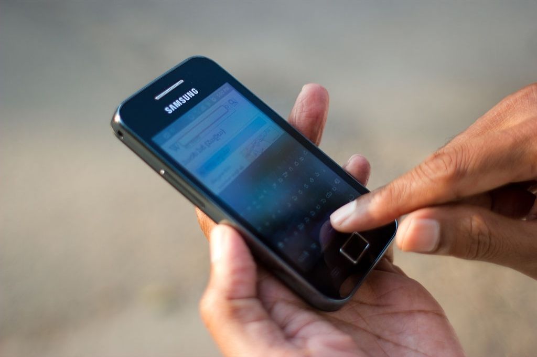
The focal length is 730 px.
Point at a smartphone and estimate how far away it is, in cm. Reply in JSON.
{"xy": [253, 177], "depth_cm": 27.5}
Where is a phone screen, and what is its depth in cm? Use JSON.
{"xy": [258, 171], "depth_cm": 27.8}
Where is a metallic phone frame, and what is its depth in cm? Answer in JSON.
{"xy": [226, 219], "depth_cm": 26.4}
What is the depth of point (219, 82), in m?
0.29
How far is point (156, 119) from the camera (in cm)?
27.0
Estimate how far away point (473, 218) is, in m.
0.25
